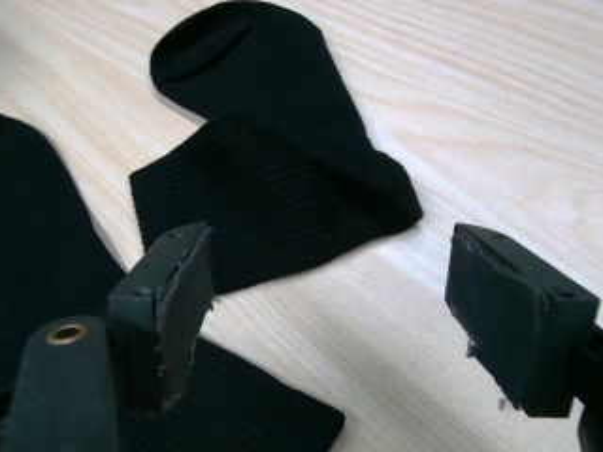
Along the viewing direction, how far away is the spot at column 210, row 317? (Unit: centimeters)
Close to 16.6 cm.
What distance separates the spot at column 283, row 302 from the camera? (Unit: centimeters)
About 16.4 cm.
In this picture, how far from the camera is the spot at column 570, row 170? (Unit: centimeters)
Maybe 17.1 cm.
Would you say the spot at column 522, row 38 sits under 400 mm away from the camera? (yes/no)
Yes.
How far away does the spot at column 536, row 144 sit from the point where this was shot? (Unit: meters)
That's 0.179 m.
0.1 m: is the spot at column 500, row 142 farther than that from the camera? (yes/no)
Yes.
